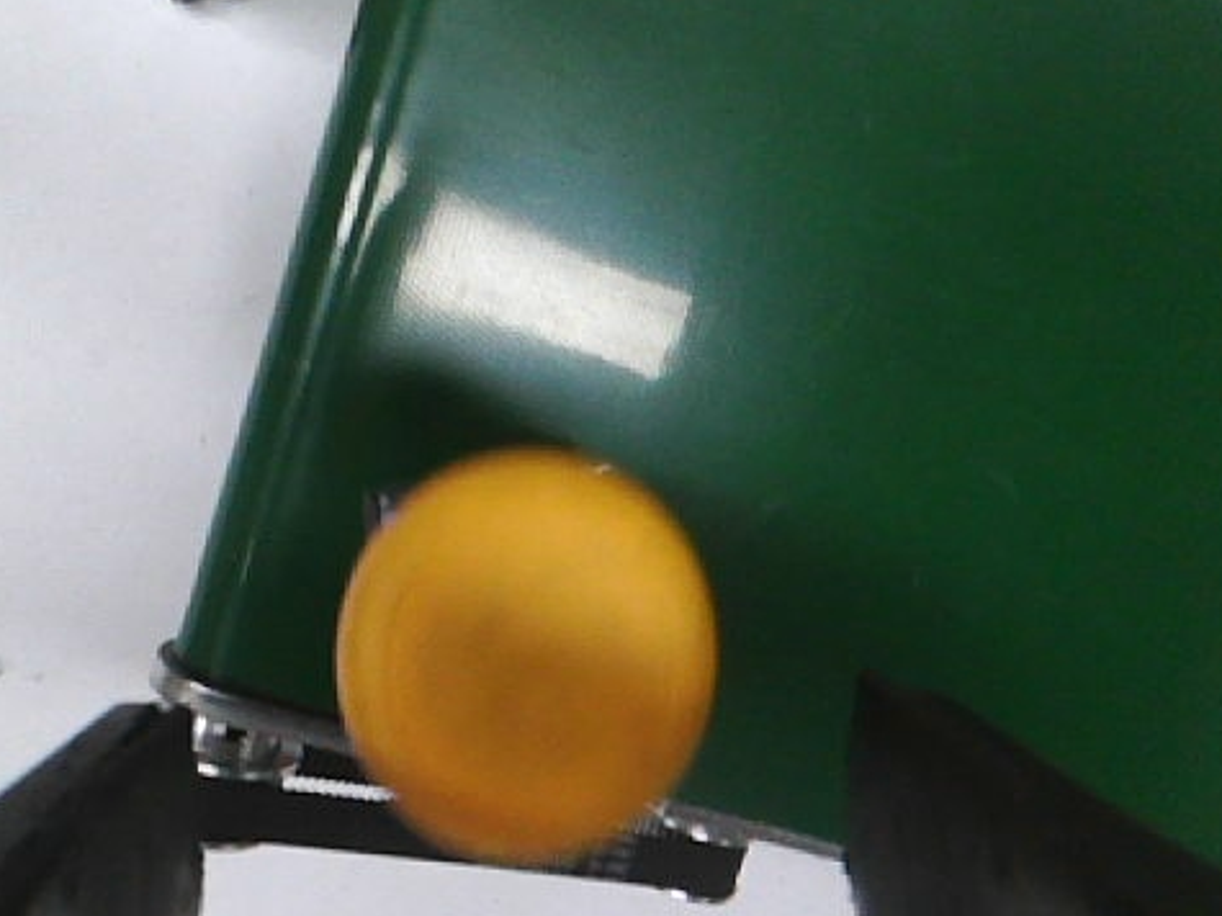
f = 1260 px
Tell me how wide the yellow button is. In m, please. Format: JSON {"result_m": 0.046}
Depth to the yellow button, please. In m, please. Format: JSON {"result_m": 0.139}
